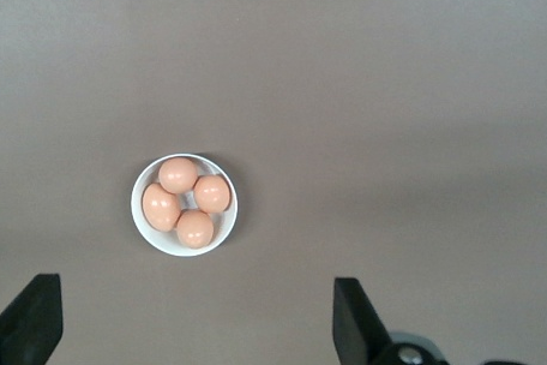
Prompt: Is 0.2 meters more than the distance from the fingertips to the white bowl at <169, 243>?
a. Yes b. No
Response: b

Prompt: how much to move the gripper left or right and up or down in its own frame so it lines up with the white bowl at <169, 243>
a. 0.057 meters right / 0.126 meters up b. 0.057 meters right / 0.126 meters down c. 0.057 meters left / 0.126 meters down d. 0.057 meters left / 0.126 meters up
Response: c

